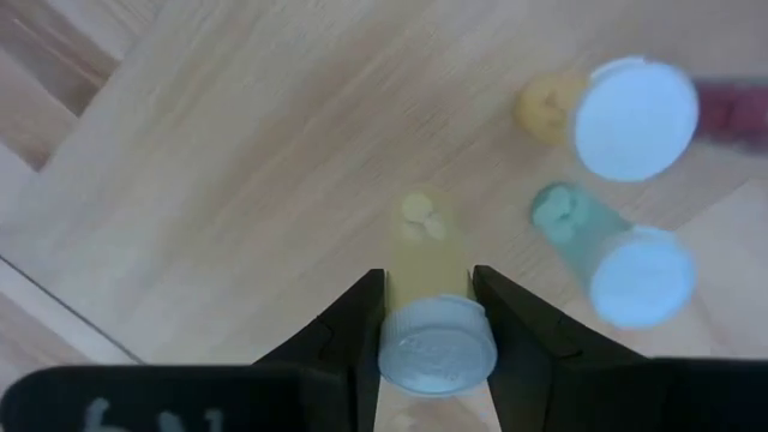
Input: Which is safer from a crop that removes the bottom part of the photo, the yellow-orange bottle near (612, 114) or the pale yellow bottle near (433, 299)?
Output: the yellow-orange bottle
Input: Suppose the picture is mirrored left-to-right. Is the pale yellow bottle near (433, 299) then to the left or right of the teal-green bottle near (606, 251)?
Output: right
Input: Which side, right or left, should the arm veer to avoid clipping the teal-green bottle near (606, 251)?
Output: left
Input: One person says the pale yellow bottle near (433, 299) is left of the yellow-orange bottle near (612, 114) in the camera view; another says right. Which word did the correct person use: left or right?
Output: left
